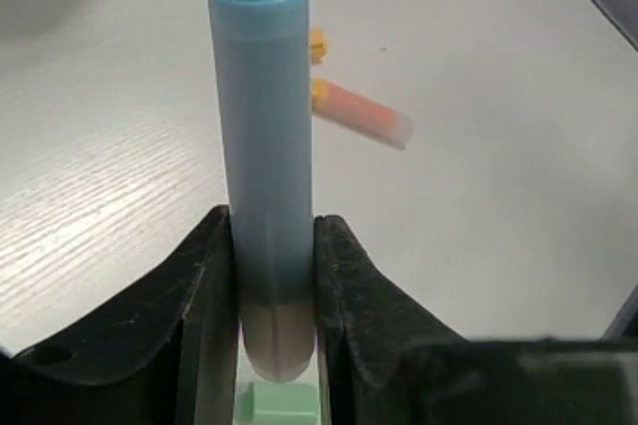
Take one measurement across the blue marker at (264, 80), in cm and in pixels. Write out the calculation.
Actual span ≈ 1.4 cm
Endpoints: (217, 82), (309, 80)
Span in pixels = √((309 − 217)² + (82 − 80)²) = 92 px
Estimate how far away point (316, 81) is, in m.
0.517
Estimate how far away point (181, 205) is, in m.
0.432
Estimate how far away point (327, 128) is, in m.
0.512
